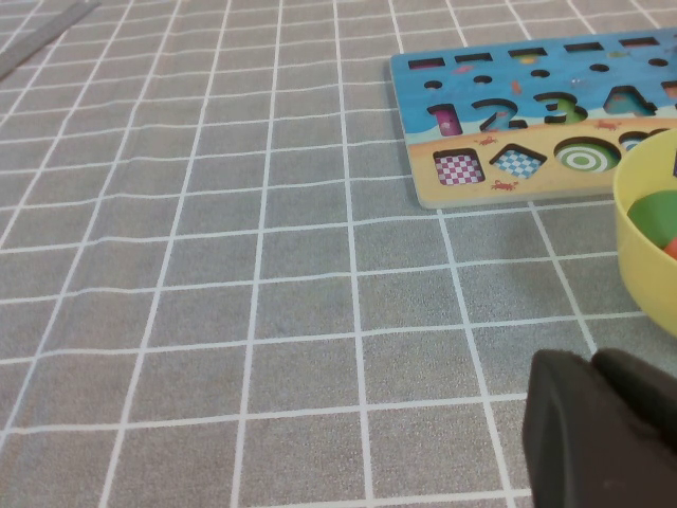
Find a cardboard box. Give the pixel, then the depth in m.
cardboard box not found
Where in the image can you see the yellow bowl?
(637, 270)
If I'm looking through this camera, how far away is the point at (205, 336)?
0.31 metres
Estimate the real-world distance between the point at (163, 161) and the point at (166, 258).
0.10 metres
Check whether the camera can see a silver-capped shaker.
no
